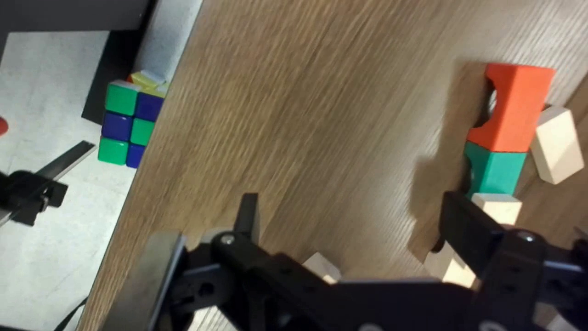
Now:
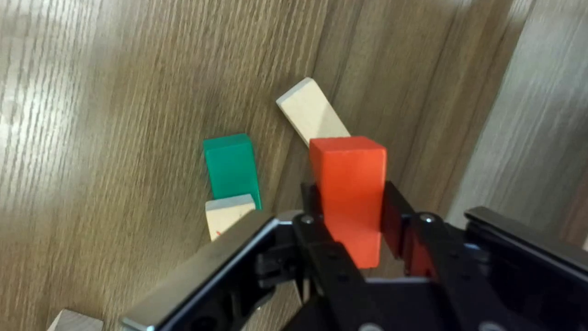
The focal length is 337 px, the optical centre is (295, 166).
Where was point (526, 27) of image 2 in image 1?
out of view
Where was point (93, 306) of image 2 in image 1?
[337, 254]
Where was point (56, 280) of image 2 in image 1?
[321, 230]
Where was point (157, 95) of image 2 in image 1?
[448, 102]
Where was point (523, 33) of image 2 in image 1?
out of view
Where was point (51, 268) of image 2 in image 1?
[322, 220]
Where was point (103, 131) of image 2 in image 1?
[400, 123]
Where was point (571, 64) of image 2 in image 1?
out of view
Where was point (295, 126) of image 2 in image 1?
[544, 147]
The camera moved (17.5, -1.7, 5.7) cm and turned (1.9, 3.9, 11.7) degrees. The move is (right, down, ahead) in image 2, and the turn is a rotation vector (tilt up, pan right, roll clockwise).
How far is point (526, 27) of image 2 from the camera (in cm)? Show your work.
In image 1: out of view, so can't triangulate
Depth ≈ 27.2 cm
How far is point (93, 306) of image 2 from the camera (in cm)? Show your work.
In image 1: (337, 254)
Lens distortion: small
Corrected for the turn = (337, 254) rotated by (-1.9, -3.9, -11.7) degrees = (332, 257)
Parallax in x = 332 - 93 = 239 px
Pixels from centre = 332 - 295 = 37 px
Depth = (focal length × move right - pixels from centre × move ahead) / parallax = (337 × 17.5 - 37 × 5.7) / 239 = (5897.5 - 210.9) / 239 = 5686.6 / 239 = 23.8 cm
